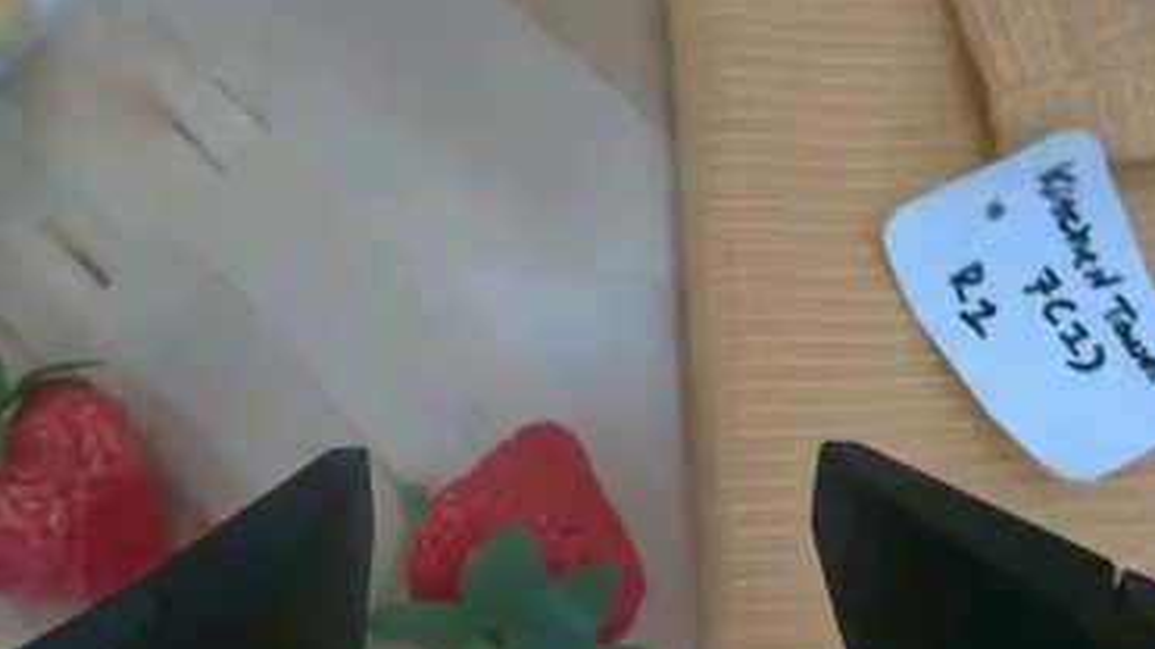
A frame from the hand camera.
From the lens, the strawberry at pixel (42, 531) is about 13 cm away.
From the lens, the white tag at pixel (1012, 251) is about 15 cm away.
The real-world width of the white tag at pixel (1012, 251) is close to 3 cm.
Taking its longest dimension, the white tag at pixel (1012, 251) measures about 5 cm.
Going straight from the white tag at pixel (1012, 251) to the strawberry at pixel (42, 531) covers 15 cm.
